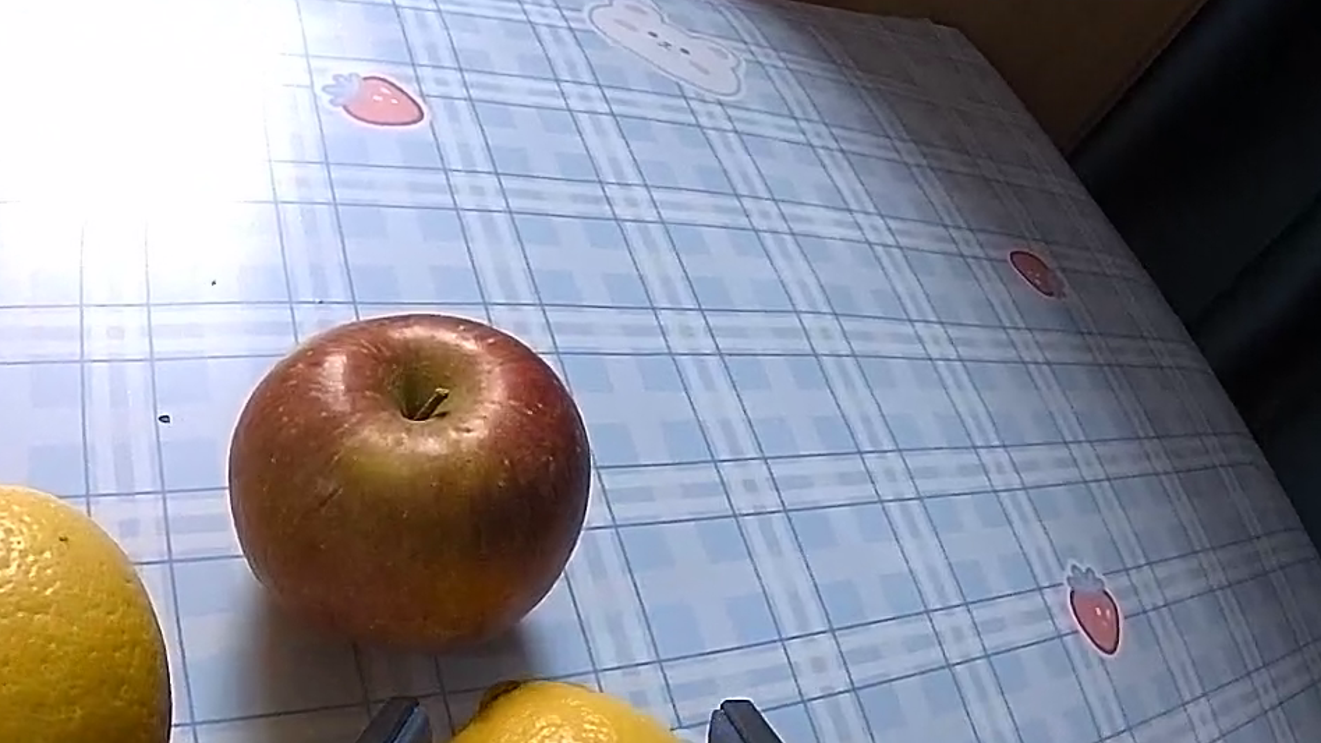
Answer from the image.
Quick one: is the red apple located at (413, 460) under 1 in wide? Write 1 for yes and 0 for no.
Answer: 0
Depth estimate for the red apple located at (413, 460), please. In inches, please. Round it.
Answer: About 6 in.
